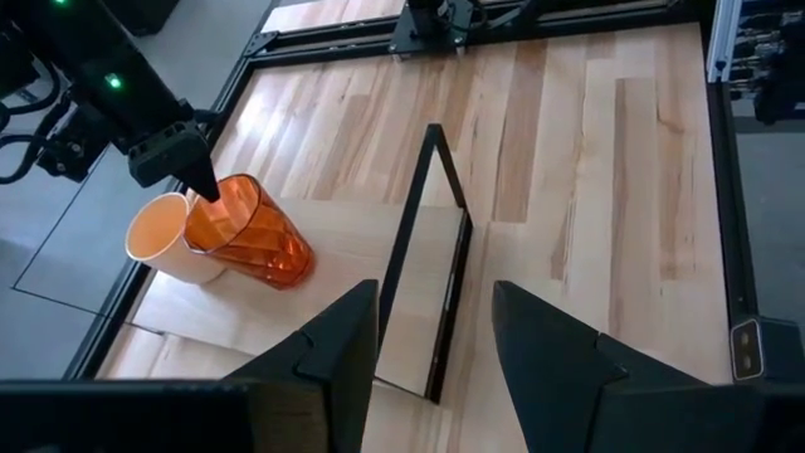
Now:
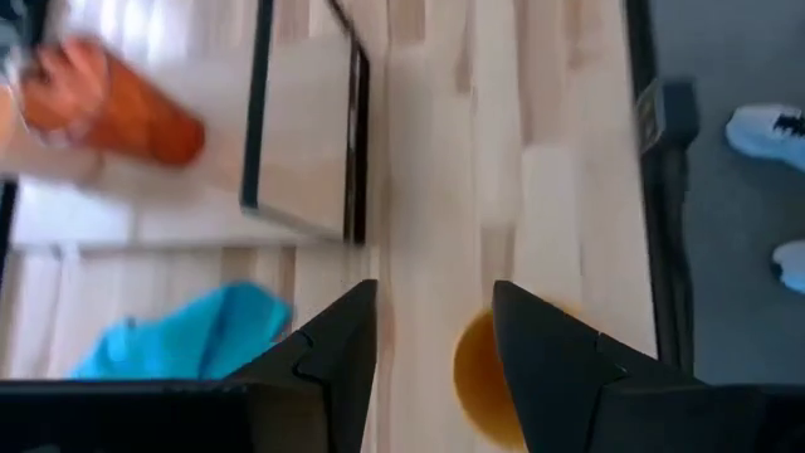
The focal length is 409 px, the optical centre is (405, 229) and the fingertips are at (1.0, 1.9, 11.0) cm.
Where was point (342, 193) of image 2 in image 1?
[429, 353]
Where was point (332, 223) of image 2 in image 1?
[414, 381]
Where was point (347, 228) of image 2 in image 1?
[427, 388]
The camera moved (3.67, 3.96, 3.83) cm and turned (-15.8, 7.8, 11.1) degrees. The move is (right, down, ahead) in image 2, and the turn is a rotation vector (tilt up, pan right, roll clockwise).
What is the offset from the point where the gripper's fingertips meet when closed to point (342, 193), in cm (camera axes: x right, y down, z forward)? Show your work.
In image 1: (429, 353)
Lens distortion: small
Corrected for the turn = (429, 353) rotated by (15.8, -7.8, -11.1) degrees = (385, 236)
Parallax in x = 385 - 342 = 43 px
Pixels from centre = 385 - 405 = -20 px
Depth = (focal length * move right - pixels from centre * move ahead) / parallax = (409 * 3.67 - (-20) * 3.83) / 43 = (1501.03 - (-76.6)) / 43 = 1577.63 / 43 = 36.7 cm
Right of the camera = (x - centre x) * depth / focal length = (342 - 405) * 36.7 / 409 = -5.7 cm
Down from the camera = (y - centre y) * depth / focal length = (193 - 229) * 36.7 / 409 = -3.2 cm
From the fingertips = (right, down, depth) - fingertips = (-5.7, -3.2, 36.7) - (1.0, 1.9, 11.0) = (-6.7, -5.1, 25.7) cm
Would the fingertips close on that exact spot? no
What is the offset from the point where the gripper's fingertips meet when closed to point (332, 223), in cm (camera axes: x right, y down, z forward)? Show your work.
In image 1: (414, 381)
Lens distortion: small
Corrected for the turn = (414, 381) rotated by (15.8, -7.8, -11.1) degrees = (376, 264)
Parallax in x = 376 - 332 = 44 px
Pixels from centre = 376 - 405 = -29 px
Depth = (focal length * move right - pixels from centre * move ahead) / parallax = (409 * 3.67 - (-29) * 3.83) / 44 = (1501.03 - (-111.07)) / 44 = 1612.1 / 44 = 36.6 cm
Right of the camera = (x - centre x) * depth / focal length = (332 - 405) * 36.6 / 409 = -6.5 cm
Down from the camera = (y - centre y) * depth / focal length = (223 - 229) * 36.6 / 409 = -0.5 cm
From the fingertips = (right, down, depth) - fingertips = (-6.5, -0.5, 36.6) - (1.0, 1.9, 11.0) = (-7.5, -2.4, 25.6) cm
Would the fingertips close on that exact spot? no
